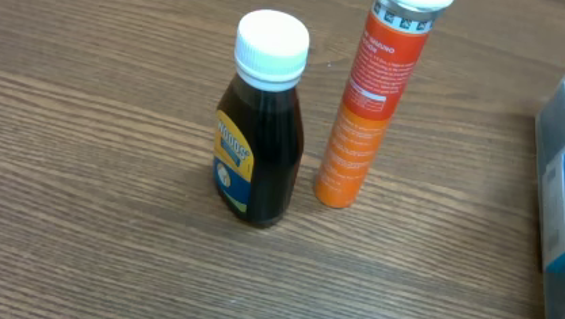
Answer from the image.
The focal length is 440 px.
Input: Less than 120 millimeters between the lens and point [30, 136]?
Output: no
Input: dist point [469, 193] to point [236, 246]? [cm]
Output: Best guess: 16.4 centimeters.
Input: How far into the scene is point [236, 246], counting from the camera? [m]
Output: The depth is 0.241 meters.
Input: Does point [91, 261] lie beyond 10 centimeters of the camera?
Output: yes
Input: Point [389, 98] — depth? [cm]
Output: 20.6 centimeters, roughly.
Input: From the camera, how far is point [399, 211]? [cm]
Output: The depth is 27.4 centimeters.
